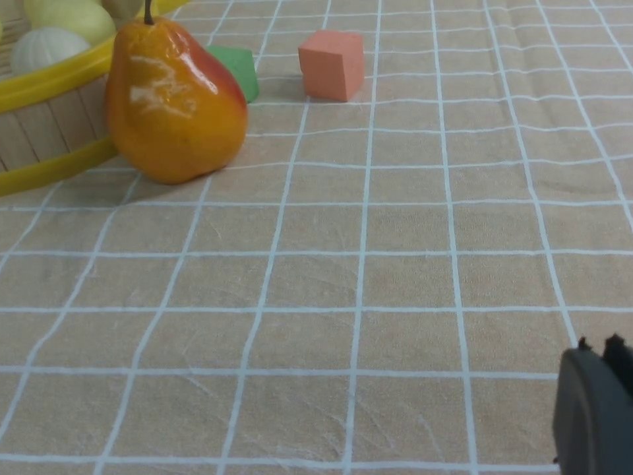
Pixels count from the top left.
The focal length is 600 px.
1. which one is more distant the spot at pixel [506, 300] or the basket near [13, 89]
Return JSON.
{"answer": "basket near [13, 89]"}
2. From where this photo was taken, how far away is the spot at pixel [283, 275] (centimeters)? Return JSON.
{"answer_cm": 31.7}
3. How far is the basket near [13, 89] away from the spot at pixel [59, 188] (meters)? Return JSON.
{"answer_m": 0.065}
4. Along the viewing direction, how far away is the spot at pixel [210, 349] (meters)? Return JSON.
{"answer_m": 0.284}
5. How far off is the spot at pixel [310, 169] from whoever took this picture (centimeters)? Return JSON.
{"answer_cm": 38.5}
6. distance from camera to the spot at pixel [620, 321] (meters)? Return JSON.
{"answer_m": 0.268}
